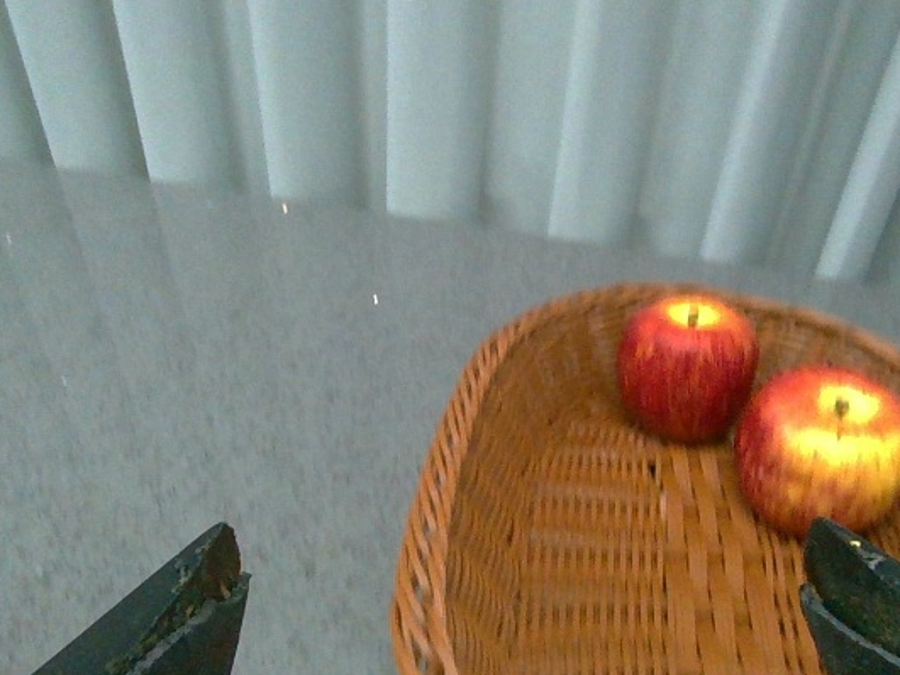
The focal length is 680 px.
Prompt: Would a 4.1 cm slot accommodate the apple at (688,351) widthwise? Yes or no?
Response: no

Prompt: Which is more close to camera, the apple at (688,351) or the basket? Reply in plain English.
Response: Of the apple at (688,351) and the basket, the one in front from the camera's view is the basket.

